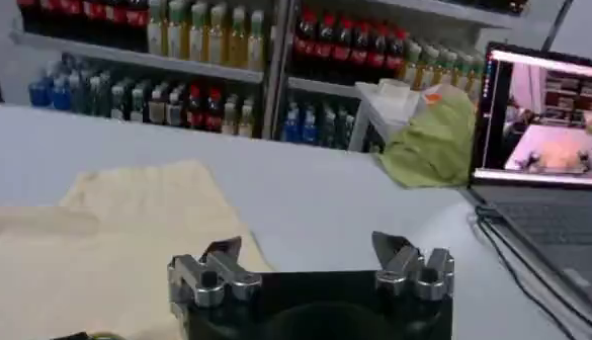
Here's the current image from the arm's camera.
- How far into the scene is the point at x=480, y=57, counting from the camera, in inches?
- 53.4 inches
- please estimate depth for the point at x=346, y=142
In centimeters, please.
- 144.2 centimeters
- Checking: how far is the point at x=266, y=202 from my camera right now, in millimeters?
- 449 millimeters
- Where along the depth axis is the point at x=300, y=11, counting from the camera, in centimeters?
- 121.4 centimeters
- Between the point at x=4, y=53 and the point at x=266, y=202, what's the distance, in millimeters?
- 1347 millimeters
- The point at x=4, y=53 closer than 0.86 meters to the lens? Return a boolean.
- false
